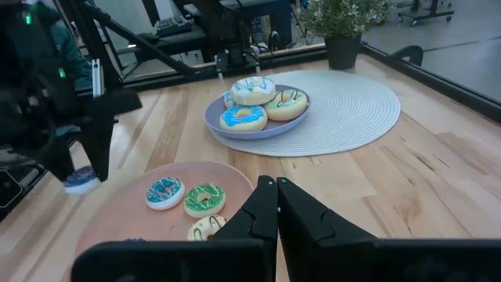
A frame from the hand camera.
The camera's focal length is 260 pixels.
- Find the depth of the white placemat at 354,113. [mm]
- 447 mm
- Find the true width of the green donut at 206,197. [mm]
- 48 mm
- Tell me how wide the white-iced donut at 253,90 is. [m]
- 0.079 m
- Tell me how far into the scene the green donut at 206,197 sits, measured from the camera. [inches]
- 11.8 in
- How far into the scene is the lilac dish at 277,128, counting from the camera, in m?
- 0.403 m
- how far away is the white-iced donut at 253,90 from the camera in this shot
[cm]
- 43.6 cm
